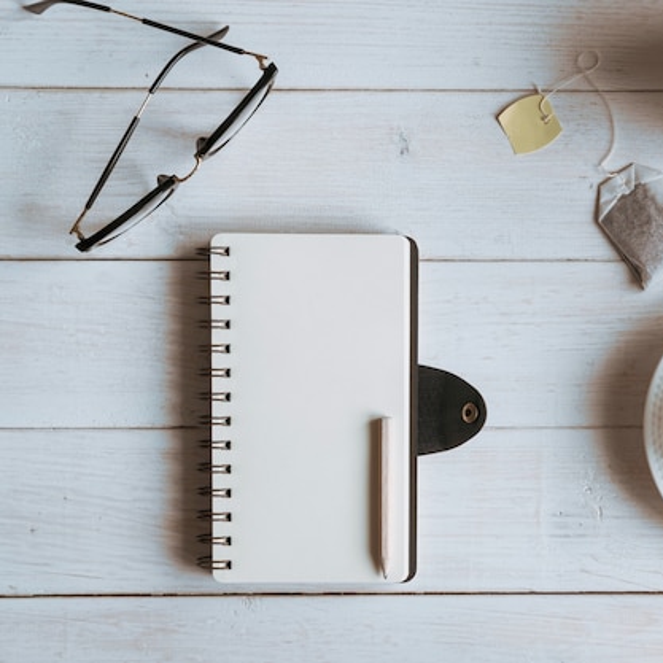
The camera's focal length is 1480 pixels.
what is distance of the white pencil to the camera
74.6cm
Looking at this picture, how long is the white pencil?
8.2cm
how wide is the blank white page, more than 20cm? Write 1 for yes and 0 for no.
0
